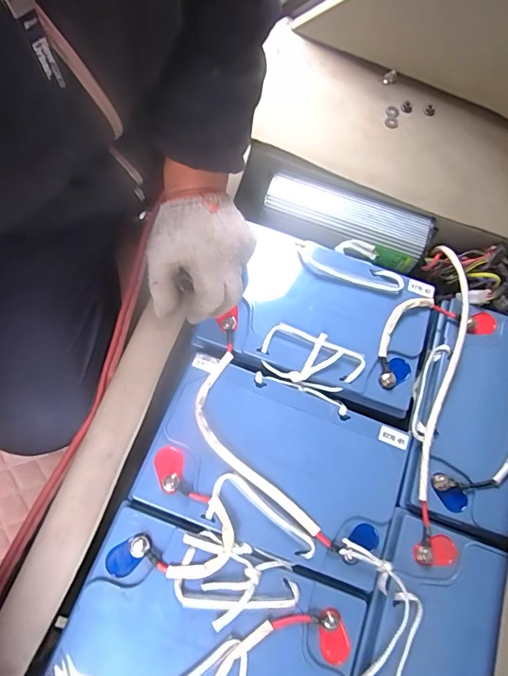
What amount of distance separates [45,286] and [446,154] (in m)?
0.501

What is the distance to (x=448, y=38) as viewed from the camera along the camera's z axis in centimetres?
68.9

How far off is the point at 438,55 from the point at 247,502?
2.450 ft

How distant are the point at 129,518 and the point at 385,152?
51.0cm

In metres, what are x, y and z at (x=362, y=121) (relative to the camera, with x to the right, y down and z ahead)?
(0.142, -0.282, 0.571)

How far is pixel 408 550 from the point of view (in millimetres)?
424

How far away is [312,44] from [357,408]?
49.4 cm

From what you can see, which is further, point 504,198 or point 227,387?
point 504,198

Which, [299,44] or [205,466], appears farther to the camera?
[299,44]

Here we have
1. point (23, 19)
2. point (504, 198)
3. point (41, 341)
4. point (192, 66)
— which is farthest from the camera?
point (504, 198)

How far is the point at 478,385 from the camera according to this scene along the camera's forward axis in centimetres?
53.6

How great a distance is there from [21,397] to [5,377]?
22mm

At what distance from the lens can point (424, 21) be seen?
0.714 metres

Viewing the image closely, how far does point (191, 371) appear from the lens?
458 mm

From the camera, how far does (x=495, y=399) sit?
50.5 cm

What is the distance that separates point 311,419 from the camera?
18.01 inches

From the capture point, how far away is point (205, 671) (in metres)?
0.365

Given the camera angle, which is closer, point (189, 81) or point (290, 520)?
point (189, 81)

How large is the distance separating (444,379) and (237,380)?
0.227 meters

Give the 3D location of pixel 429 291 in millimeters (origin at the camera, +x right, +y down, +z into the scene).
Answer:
(210, -55, 516)

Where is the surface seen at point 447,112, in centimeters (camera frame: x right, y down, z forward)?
(25.5, -29.7, 57.6)

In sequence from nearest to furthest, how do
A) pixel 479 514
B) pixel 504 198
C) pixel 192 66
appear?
pixel 192 66, pixel 479 514, pixel 504 198

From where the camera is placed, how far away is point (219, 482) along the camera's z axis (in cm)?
41.8
